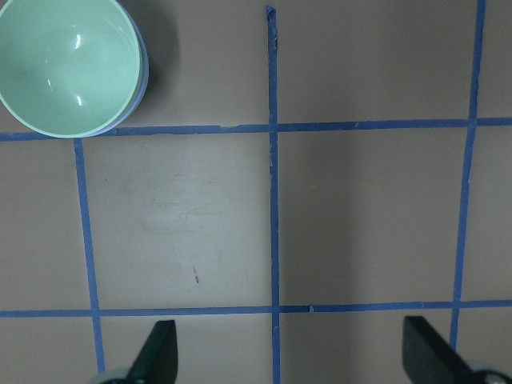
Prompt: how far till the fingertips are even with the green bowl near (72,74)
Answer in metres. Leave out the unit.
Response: 0.28

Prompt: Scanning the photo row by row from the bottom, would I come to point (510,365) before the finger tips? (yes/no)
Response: yes

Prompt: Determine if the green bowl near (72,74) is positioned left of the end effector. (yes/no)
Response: yes

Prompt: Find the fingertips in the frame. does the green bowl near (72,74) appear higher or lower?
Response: higher

